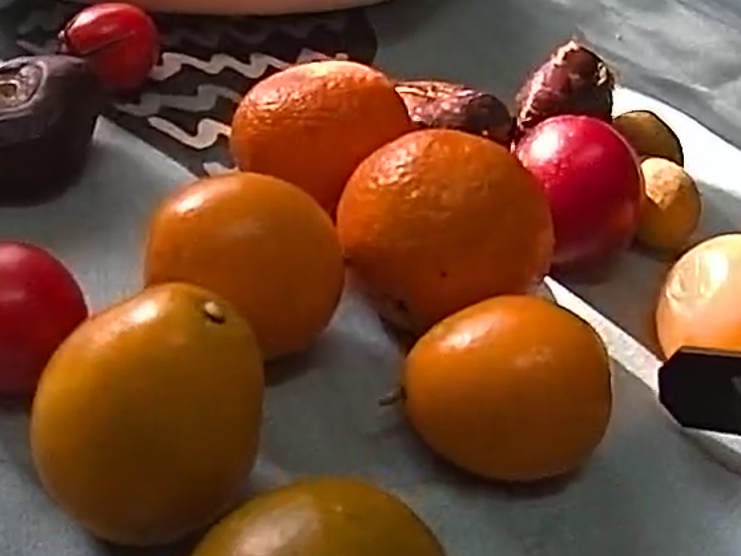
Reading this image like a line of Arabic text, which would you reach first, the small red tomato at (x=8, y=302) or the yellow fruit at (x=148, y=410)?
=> the yellow fruit
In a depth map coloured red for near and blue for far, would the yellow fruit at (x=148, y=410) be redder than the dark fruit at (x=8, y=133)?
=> yes
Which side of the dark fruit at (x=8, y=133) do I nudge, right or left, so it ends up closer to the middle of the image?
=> left
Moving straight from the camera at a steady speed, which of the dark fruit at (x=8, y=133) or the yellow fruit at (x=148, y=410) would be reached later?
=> the dark fruit
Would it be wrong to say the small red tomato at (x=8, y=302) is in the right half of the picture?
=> yes
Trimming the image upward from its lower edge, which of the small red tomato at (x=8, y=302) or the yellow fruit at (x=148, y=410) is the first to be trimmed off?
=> the yellow fruit
